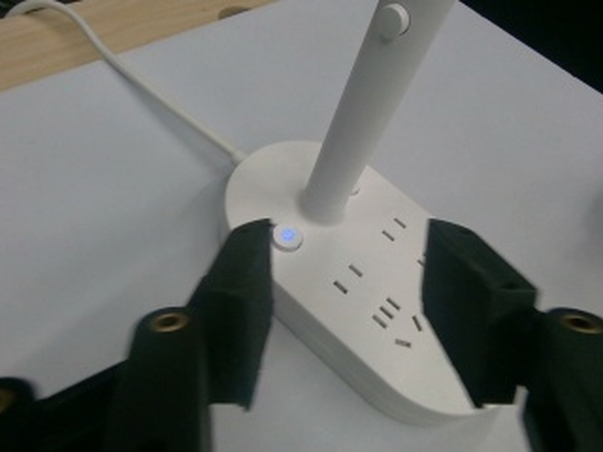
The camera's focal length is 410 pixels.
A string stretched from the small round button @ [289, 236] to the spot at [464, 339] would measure 13 cm.
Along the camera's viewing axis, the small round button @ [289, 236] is 20 cm out.
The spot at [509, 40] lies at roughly 46 cm from the camera.
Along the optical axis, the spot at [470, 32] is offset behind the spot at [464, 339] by 37 cm.
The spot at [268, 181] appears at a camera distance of 22 cm.
